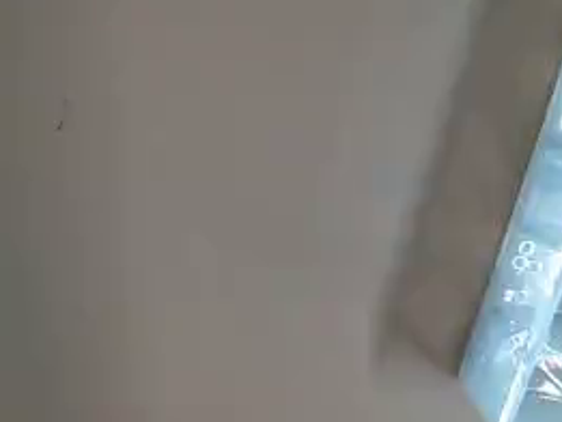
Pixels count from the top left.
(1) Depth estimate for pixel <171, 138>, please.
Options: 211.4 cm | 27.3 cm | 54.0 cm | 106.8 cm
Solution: 54.0 cm
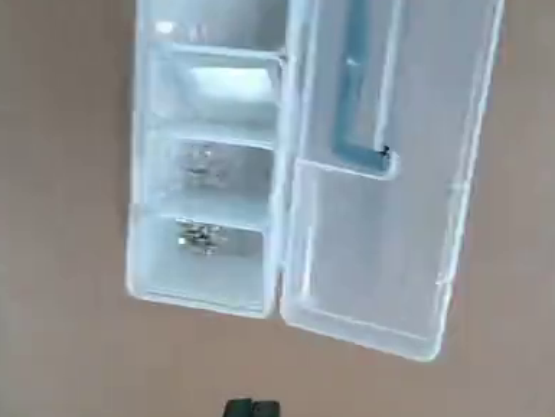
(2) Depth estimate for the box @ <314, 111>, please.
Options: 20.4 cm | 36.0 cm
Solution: 36.0 cm
